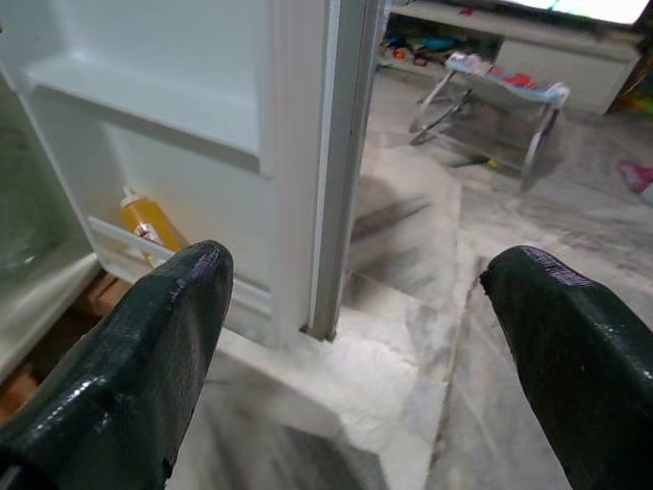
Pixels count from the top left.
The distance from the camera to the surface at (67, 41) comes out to 49 cm.
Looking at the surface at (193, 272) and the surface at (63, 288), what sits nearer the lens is the surface at (193, 272).
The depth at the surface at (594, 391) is 7 cm.
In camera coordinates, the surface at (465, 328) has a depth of 102 cm.
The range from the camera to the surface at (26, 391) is 58 cm.
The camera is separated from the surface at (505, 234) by 129 cm.
